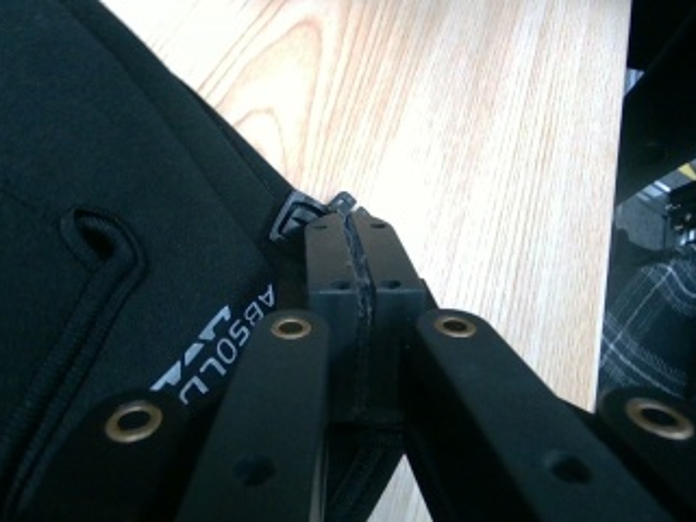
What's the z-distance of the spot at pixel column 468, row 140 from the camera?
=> Approximately 15.3 cm
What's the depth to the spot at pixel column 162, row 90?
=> Approximately 10.1 cm
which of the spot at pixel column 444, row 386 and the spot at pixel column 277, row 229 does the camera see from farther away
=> The spot at pixel column 277, row 229
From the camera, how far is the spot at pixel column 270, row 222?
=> Approximately 10.3 cm
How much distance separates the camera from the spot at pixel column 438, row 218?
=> Approximately 13.9 cm
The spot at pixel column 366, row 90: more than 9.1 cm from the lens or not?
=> Yes
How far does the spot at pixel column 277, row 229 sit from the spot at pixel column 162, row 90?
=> Approximately 4.0 cm
